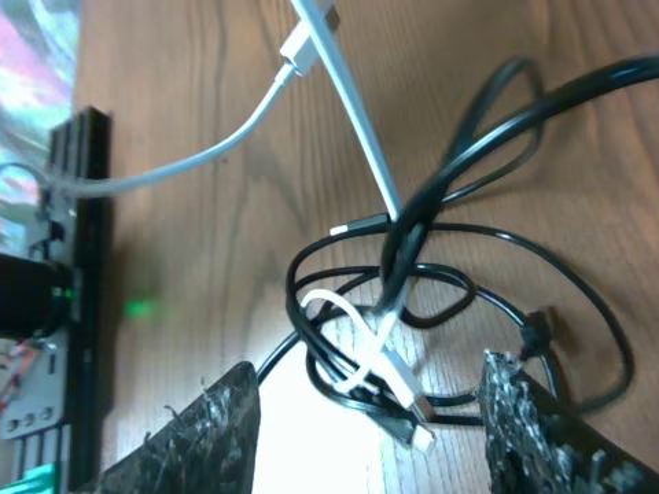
(1) Distance of point 131,298 from the lens, in metres? Answer in a sentence.
Solution: Measured from the camera, point 131,298 is 0.373 m away.
(2) Is point 77,306 located more distant from the camera compared to point 346,417?
Solution: Yes
(3) is the camera less than 0.2 m away from point 37,309
Solution: No
(4) In terms of depth, which comes first from the camera: point 375,187 or point 136,195? Answer in a sentence.
Solution: Comparing point 375,187 and point 136,195, the smaller distance from the camera belongs to point 375,187.
(5) What's the z-distance of point 556,246 from the camera, in metres? Answer in a sentence.
Solution: Seen from the camera, point 556,246 lies at a depth of 0.227 m.
